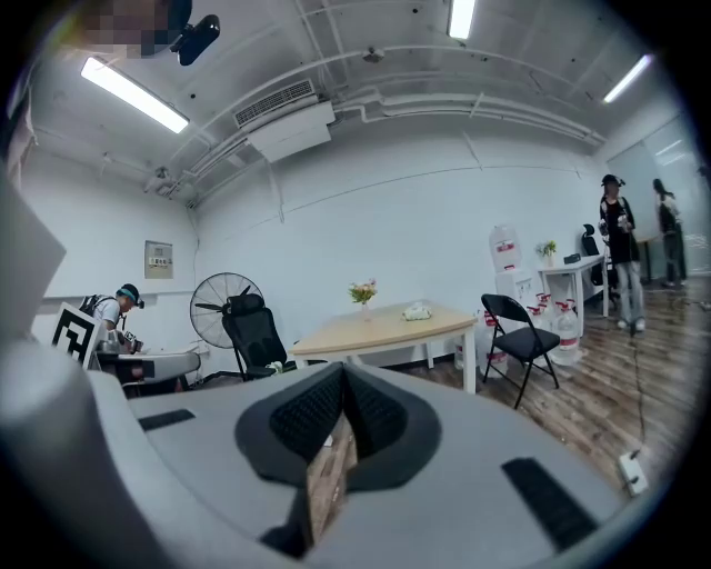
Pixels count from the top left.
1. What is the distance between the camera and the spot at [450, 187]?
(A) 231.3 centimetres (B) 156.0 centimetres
(B) 156.0 centimetres
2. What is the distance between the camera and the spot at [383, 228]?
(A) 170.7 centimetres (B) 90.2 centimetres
(A) 170.7 centimetres
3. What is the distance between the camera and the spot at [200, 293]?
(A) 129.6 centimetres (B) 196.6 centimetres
(A) 129.6 centimetres
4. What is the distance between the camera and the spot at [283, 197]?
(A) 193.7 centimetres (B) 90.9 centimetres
(A) 193.7 centimetres
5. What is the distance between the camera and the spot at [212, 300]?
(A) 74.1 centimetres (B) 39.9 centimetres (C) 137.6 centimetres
(C) 137.6 centimetres
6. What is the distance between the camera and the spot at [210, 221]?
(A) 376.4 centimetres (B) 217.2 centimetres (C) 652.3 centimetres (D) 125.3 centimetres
(B) 217.2 centimetres
